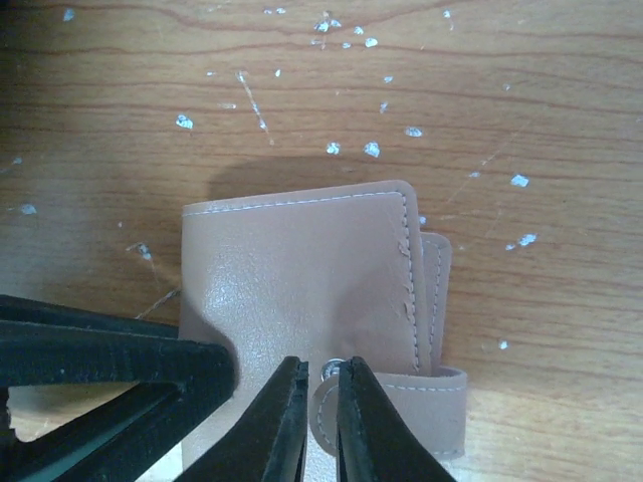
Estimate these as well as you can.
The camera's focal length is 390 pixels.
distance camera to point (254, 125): 5.1 inches
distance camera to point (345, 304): 4.3 inches
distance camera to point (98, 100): 5.4 inches
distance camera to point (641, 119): 4.4 inches
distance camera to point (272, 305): 4.4 inches
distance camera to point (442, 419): 4.0 inches
